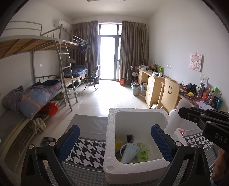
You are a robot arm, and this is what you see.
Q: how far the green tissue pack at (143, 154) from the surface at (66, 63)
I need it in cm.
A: 205
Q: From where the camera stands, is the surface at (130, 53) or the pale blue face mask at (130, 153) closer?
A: pale blue face mask at (130, 153)
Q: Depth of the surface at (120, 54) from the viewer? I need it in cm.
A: 324
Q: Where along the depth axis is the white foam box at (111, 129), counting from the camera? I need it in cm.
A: 18
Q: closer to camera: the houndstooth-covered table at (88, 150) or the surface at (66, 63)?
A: houndstooth-covered table at (88, 150)
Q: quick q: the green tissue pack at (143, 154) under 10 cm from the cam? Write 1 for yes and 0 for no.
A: 0
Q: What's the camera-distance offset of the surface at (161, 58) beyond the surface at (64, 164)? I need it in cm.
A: 202
